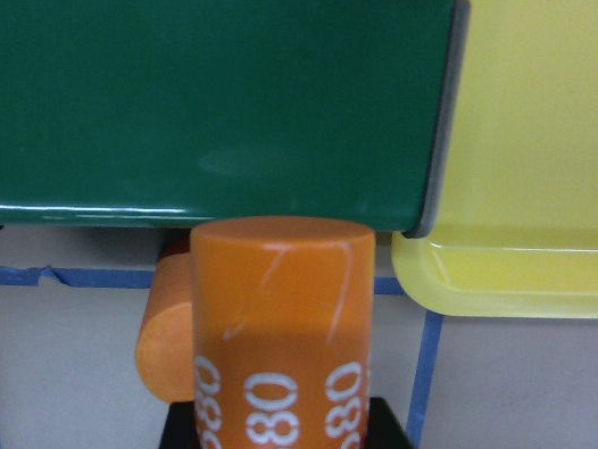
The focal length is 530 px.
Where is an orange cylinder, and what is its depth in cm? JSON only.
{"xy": [282, 293], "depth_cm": 11.3}
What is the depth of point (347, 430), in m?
0.13
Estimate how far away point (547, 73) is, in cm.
24.0
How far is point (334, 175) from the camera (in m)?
0.18
